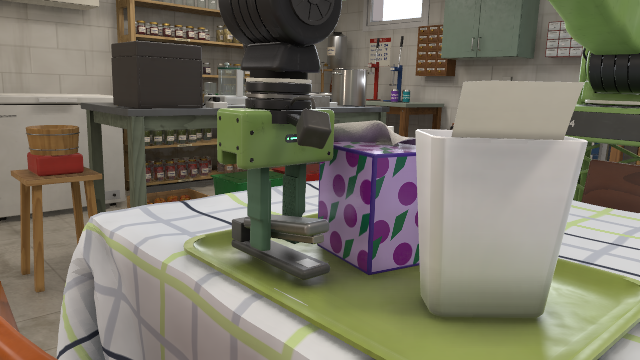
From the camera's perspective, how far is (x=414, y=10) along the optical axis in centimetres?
561.6

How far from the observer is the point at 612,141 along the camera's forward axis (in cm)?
110.1

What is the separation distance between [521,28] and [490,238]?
4.062 metres

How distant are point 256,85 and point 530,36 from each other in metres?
4.184

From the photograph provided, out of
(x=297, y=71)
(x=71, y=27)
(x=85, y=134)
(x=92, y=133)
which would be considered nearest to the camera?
(x=297, y=71)

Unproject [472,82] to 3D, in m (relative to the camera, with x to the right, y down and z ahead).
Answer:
(0.105, -0.067, 0.343)

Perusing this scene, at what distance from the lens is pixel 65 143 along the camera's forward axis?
230.0cm

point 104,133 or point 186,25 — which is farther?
point 186,25

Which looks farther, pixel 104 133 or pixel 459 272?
pixel 104 133

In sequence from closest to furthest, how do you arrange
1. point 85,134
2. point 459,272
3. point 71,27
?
point 459,272 → point 85,134 → point 71,27

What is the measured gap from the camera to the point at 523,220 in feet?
1.264

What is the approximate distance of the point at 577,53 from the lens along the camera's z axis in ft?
12.382

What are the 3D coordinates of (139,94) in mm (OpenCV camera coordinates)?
(-851, -403, 2346)

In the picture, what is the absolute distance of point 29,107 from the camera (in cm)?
334.1

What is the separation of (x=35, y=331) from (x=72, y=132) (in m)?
0.901

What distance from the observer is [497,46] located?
160.95 inches

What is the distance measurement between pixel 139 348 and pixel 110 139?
3418mm

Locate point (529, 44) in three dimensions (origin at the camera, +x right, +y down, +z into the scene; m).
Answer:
(1.722, -1.114, 4.090)

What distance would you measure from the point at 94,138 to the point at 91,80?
1.662 m

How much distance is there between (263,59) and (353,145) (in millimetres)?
142

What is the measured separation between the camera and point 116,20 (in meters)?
4.223

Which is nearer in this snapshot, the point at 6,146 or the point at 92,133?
the point at 92,133

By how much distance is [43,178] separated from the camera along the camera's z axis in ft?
7.317
